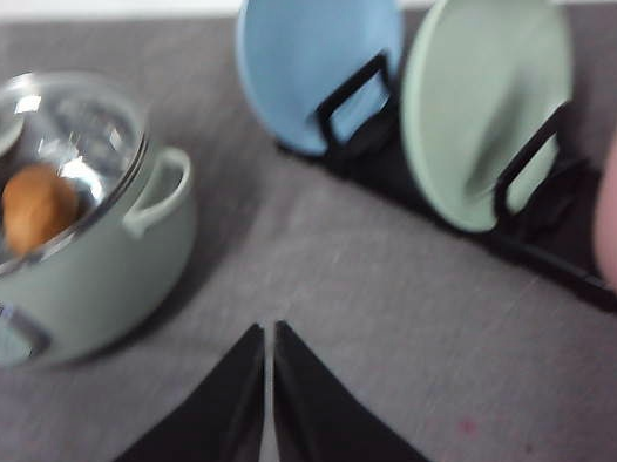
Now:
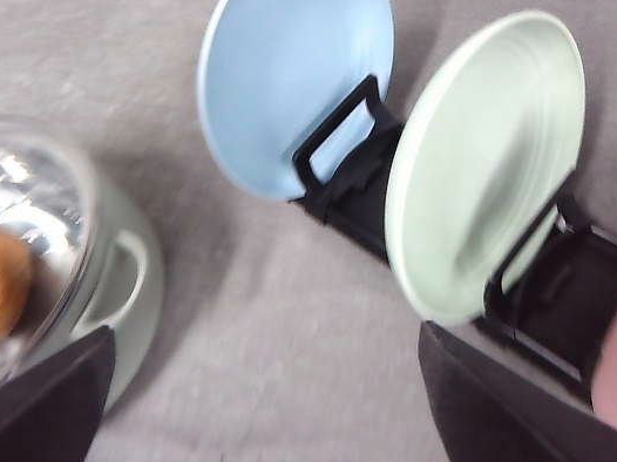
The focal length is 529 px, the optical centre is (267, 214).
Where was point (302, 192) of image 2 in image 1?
[324, 149]
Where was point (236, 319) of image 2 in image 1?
[263, 256]
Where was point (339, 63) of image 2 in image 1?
[356, 44]
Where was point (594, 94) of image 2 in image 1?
[578, 77]
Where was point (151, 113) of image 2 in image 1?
[185, 107]
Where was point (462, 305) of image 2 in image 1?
[474, 222]
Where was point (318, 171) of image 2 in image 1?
[338, 132]
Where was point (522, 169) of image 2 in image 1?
[520, 111]
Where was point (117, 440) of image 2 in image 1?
[149, 354]
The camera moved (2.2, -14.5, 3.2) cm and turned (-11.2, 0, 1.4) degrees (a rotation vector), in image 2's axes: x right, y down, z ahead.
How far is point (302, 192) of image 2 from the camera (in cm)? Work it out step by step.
In image 1: (324, 149)
Lens distortion: small
Without the rotation = (324, 149) rotated by (11.2, 0, -1.4) degrees = (324, 39)
Disparity in y = 39 − 192 = -153 px
Pixels from centre = 39 − 214 = -175 px
Depth = (focal length × move down − pixels from centre × move ahead) / disparity = (529 × (-14.5) − (-175) × 3.2) / (-153) = (-7670.5 − (-560)) / (-153) = -7110.5 / (-153) = 46.5 cm
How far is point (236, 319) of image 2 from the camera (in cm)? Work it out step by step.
In image 1: (263, 256)
Lens distortion: small
Without the rotation = (263, 256) rotated by (11.2, 0, -1.4) degrees = (263, 152)
Disparity in y = 152 − 319 = -167 px
Pixels from centre = 152 − 214 = -62 px
Depth = (focal length × move down − pixels from centre × move ahead) / disparity = (529 × (-14.5) − (-62) × 3.2) / (-167) = (-7670.5 − (-198.4)) / (-167) = -7472.1 / (-167) = 44.7 cm
